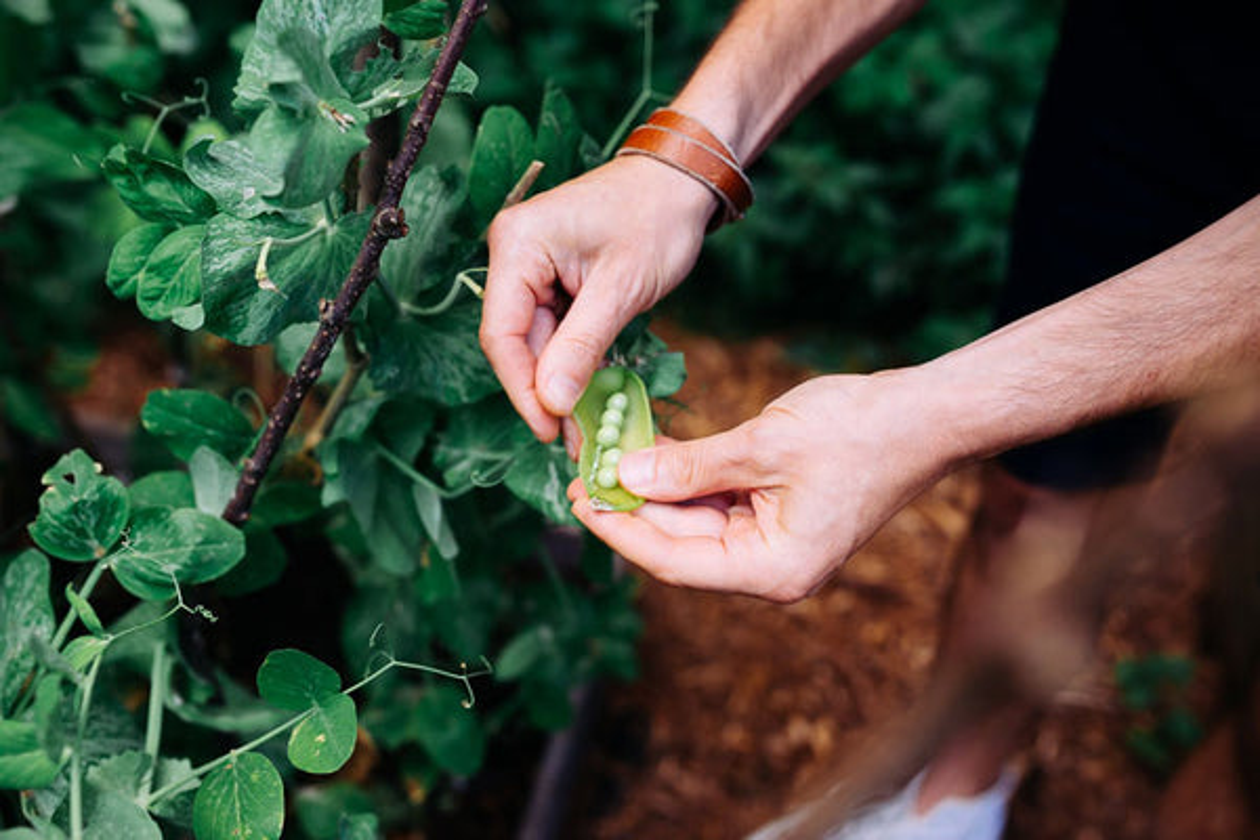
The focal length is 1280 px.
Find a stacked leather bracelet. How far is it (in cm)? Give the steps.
Location: (694, 158)
Opposite edges: (645, 122), (750, 204)
Apparent span = √((750 - 645)² + (204 - 122)²) = 133 px
True span ≈ 6.1 cm
Distance from the camera = focal length × true span / apparent span = 1280 × 6.1 / 133 = 58.7 cm
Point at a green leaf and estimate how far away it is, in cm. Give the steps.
Location: (284, 274)
Opposite edges: (204, 301), (366, 232)
Apparent span = √((366 - 204)² + (301 - 232)²) = 176 px
True span ≈ 6.3 cm
Distance from the camera = focal length × true span / apparent span = 1280 × 6.3 / 176 = 45.8 cm
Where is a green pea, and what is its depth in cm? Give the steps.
Location: (612, 433)
Opposite edges: (605, 509), (618, 368)
Apparent span = √((618 - 605)² + (509 - 368)²) = 142 px
True span ≈ 6.1 cm
Distance from the camera = focal length × true span / apparent span = 1280 × 6.1 / 142 = 55.0 cm
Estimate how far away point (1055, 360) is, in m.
0.531
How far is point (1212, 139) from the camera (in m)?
0.683
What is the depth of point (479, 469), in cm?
54.0
